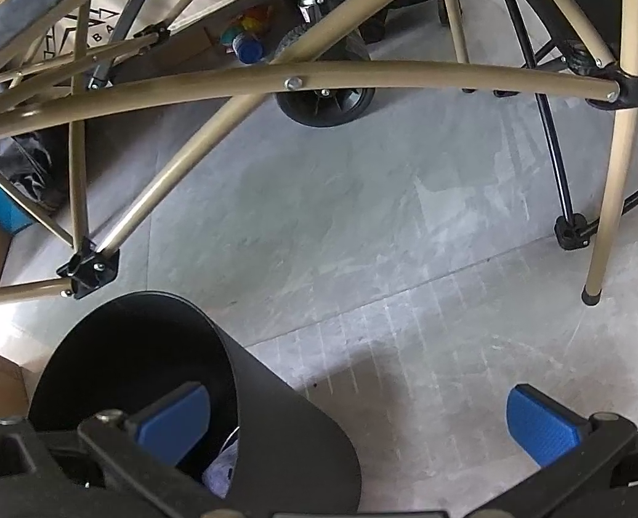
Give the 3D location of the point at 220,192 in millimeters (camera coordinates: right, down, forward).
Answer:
(-175, -118, 795)

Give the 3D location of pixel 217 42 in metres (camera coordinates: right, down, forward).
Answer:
(-0.291, -0.603, 1.155)

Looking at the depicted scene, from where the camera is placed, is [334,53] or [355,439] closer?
[355,439]

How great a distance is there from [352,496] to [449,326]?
22.6 cm

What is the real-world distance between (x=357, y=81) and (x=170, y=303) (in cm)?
20.8

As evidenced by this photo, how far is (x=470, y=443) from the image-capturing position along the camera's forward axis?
44.0cm

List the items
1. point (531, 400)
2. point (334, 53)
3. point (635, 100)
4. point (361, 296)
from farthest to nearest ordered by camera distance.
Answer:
point (334, 53)
point (361, 296)
point (635, 100)
point (531, 400)

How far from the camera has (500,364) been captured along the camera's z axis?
47.3 centimetres

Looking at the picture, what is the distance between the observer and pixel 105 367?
0.370m

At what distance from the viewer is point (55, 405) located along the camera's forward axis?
0.333 metres

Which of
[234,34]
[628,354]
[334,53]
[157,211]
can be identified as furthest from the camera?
[234,34]

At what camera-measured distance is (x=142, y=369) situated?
397mm

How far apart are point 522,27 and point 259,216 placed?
1.577ft

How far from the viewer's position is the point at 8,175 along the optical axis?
74.5 cm

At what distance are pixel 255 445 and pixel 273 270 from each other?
1.380 ft

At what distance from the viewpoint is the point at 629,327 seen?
1.416 ft

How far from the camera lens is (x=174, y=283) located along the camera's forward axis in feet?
2.359

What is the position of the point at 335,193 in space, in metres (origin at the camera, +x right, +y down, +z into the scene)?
(0.024, -0.100, 0.695)

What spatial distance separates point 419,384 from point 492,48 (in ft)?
2.123

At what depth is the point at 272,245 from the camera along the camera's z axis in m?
0.684

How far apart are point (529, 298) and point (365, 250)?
0.744 feet

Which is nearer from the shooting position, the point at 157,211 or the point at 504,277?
the point at 504,277

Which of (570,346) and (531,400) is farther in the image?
(570,346)
